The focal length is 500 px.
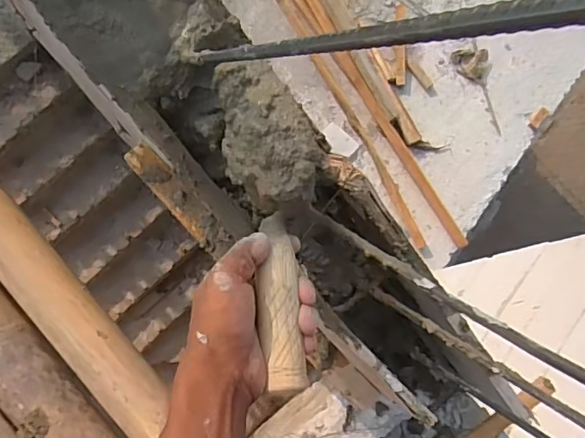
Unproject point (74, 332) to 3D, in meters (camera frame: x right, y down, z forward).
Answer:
(-0.275, 0.144, 0.624)

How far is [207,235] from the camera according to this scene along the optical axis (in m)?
0.597

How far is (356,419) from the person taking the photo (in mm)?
726

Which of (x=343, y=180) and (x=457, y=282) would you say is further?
(x=457, y=282)

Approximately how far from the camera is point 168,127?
0.479 meters

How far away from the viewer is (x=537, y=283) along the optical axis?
143.4 cm

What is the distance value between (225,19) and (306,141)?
0.550ft

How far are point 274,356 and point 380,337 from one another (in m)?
0.364

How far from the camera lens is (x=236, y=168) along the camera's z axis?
414 mm

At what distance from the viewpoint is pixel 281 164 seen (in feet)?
1.258

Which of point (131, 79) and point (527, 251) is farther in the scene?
point (527, 251)

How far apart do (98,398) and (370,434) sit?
0.378m

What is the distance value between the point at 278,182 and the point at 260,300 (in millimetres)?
90

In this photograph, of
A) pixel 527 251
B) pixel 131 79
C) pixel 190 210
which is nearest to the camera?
pixel 131 79

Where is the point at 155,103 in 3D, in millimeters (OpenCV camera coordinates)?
(-130, -110, 474)

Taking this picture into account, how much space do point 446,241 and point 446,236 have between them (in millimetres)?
30

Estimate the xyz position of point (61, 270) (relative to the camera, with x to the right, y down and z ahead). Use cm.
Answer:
(-30.4, 6.8, 65.1)

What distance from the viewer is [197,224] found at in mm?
598

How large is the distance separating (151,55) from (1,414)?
467mm

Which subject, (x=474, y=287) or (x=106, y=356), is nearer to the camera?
(x=106, y=356)

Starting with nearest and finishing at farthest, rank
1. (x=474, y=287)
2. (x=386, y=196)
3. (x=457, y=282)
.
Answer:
(x=474, y=287), (x=457, y=282), (x=386, y=196)

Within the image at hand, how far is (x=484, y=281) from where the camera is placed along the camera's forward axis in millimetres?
1811

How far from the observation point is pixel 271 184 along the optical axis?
388mm
